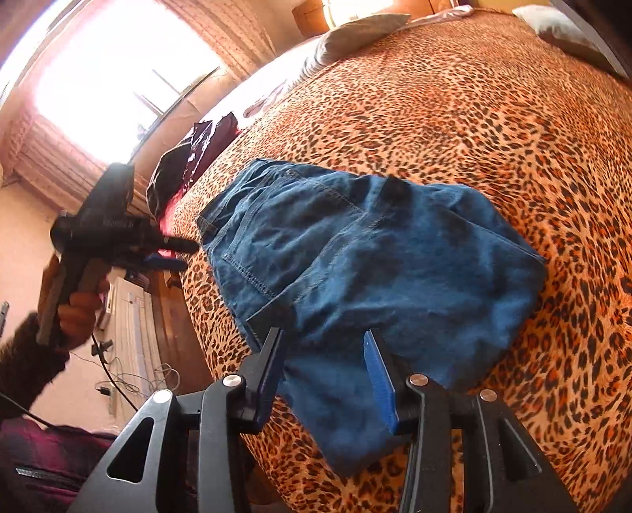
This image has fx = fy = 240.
Hey, which is nearer the camera, the point at (128,331) or the point at (301,336)?
The point at (301,336)
From this vantage point, how far off is the point at (254,452)?
Around 21.1 cm
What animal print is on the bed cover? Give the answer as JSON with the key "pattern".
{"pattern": "leopard print"}
Depth order question: does the point at (211,440) come after the point at (267,358) going away from the camera?
Nope
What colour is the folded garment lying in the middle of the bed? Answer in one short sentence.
The folded garment is blue.
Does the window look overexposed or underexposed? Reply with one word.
Overexposed
10 cm — is the jeans near (375,260) closer than that to the camera?
Nope
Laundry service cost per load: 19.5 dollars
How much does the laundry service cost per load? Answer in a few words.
19.5 dollars per load
